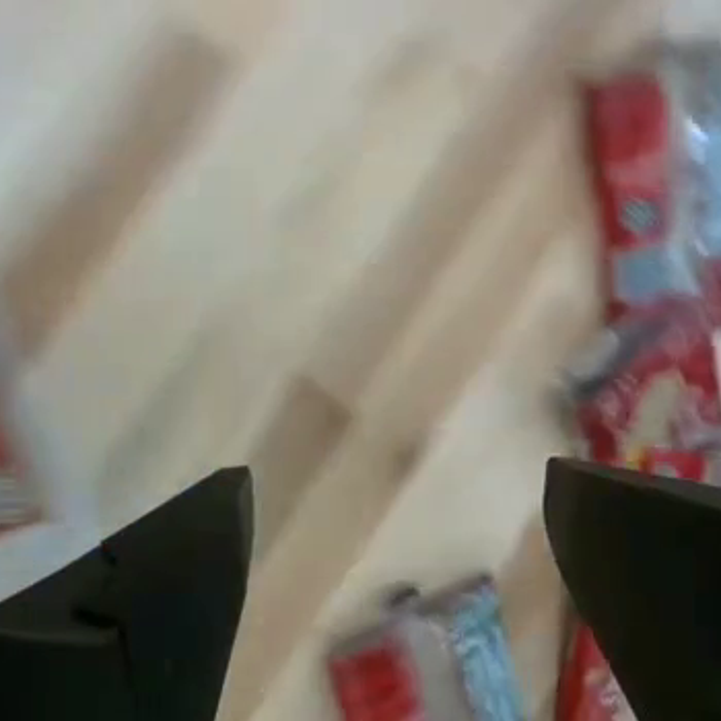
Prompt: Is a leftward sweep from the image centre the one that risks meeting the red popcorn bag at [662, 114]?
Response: No

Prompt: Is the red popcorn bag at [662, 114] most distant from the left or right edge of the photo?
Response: Left

